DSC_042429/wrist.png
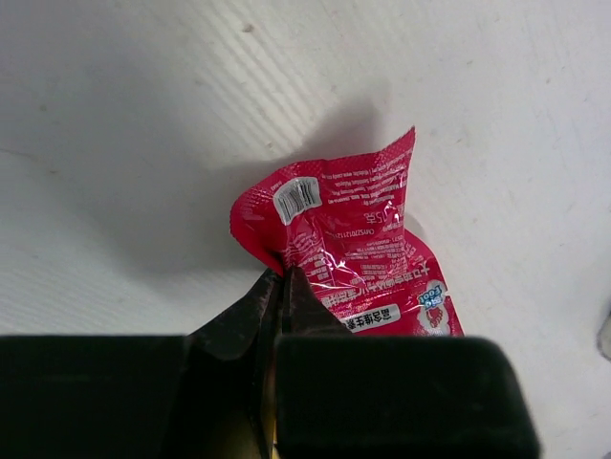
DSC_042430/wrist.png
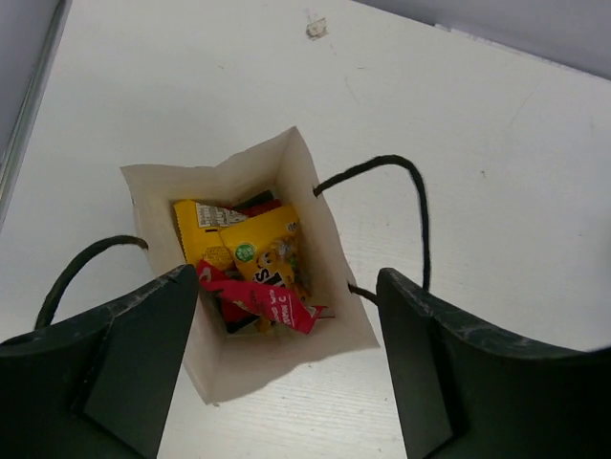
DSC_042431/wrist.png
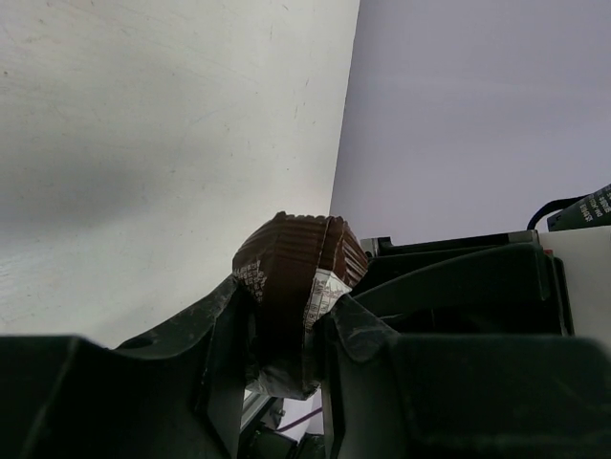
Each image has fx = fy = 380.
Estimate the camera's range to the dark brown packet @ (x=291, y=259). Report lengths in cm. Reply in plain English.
Approximately 11.1 cm.

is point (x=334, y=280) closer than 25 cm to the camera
yes

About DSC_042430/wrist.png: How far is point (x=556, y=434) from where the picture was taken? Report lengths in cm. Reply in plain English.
Close to 5.1 cm.

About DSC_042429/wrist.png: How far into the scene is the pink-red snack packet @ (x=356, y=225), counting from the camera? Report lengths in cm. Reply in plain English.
About 14.4 cm.

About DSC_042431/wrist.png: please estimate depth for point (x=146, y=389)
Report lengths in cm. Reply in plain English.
4.9 cm.

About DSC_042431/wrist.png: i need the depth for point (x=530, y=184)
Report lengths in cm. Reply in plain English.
Point (x=530, y=184) sits about 58.6 cm away.

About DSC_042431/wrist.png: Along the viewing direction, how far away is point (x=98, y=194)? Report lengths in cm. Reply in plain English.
Somewhere near 22.3 cm.

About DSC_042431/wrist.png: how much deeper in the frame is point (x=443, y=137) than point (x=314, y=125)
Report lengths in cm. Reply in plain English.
11.1 cm more distance.

